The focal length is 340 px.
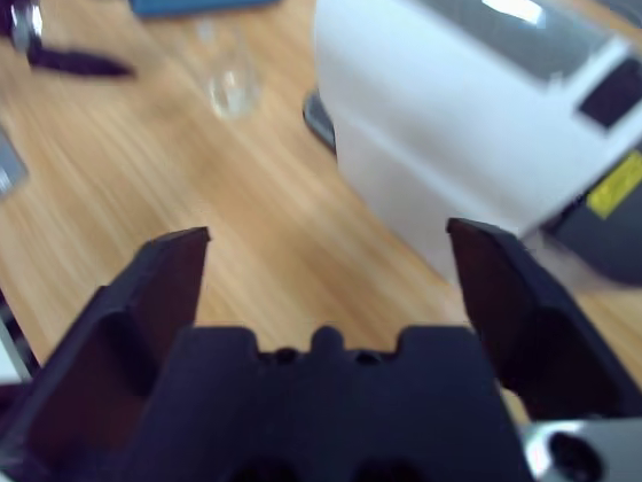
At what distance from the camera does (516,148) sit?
0.559ft

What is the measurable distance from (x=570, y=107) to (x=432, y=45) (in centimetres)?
7.4

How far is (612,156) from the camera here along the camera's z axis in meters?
0.147

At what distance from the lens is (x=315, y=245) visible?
1.214 ft

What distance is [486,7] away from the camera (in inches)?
6.75

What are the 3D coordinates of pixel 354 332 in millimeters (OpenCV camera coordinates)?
(34, 91, 336)

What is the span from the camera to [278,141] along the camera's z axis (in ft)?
1.365

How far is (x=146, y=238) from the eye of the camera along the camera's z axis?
0.393 meters

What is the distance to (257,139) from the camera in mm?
419

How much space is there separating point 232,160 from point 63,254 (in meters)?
0.222

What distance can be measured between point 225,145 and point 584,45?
14.13 inches

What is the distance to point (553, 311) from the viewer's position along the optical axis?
72 mm

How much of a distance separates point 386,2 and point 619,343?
1.172 feet

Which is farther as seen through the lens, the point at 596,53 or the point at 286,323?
the point at 286,323

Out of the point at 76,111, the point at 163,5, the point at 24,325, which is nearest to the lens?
the point at 24,325

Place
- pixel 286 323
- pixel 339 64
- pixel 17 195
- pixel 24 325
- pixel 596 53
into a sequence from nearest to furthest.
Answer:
1. pixel 596 53
2. pixel 339 64
3. pixel 286 323
4. pixel 24 325
5. pixel 17 195

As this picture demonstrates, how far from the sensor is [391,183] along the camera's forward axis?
288mm

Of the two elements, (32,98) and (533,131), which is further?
(32,98)

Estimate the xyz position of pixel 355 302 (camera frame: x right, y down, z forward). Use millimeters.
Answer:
(36, 63, 347)

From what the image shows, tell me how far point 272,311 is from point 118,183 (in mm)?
252

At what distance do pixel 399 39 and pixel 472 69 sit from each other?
4.5 cm

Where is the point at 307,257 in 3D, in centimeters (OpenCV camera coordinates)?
(-1.4, 1.8, 36.6)

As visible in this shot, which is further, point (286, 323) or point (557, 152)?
point (286, 323)
